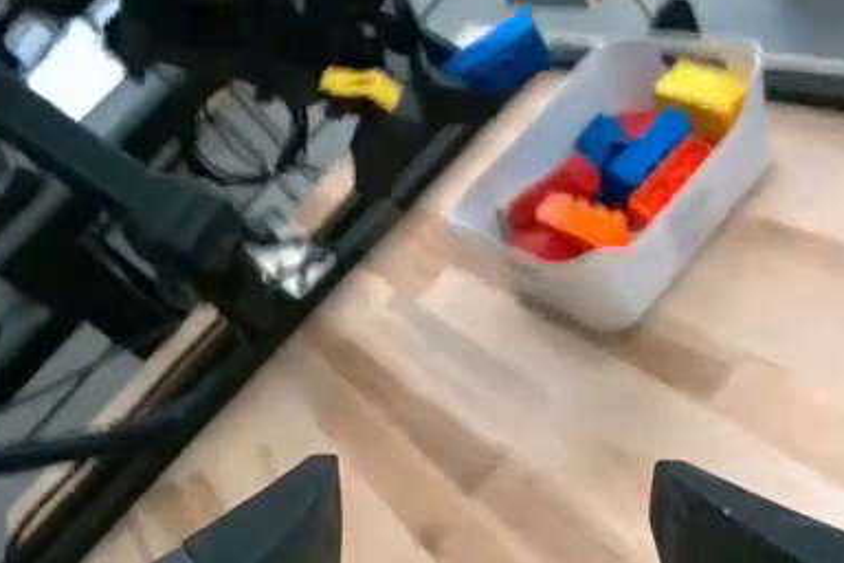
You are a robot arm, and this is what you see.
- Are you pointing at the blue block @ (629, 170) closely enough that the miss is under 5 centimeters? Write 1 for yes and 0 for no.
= 0
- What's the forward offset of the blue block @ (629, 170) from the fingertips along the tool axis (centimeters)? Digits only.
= 38.7
